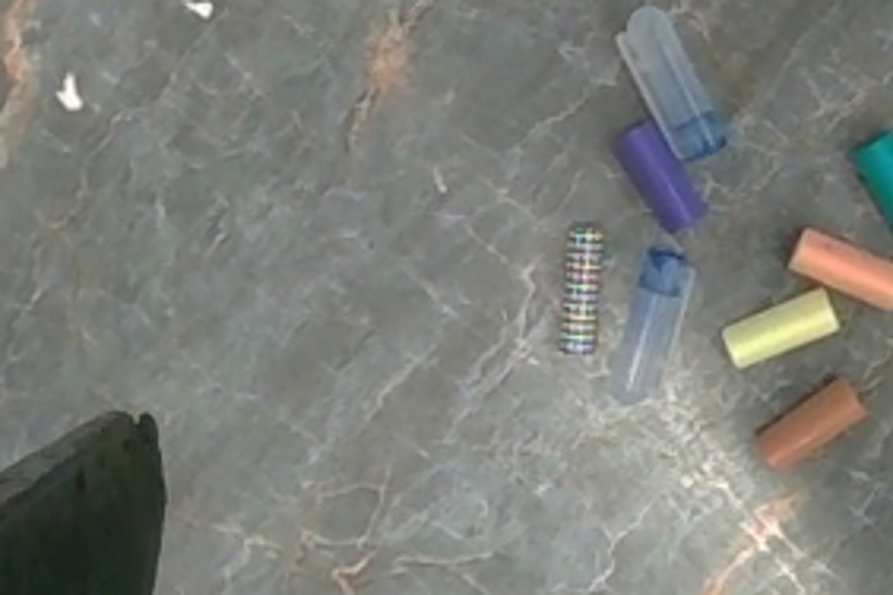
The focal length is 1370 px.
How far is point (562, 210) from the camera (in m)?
0.386
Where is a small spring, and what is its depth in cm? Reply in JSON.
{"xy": [584, 270], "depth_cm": 37.7}
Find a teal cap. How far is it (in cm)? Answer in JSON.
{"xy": [881, 159], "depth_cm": 36.3}
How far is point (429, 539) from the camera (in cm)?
40.0
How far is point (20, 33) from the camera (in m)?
0.401
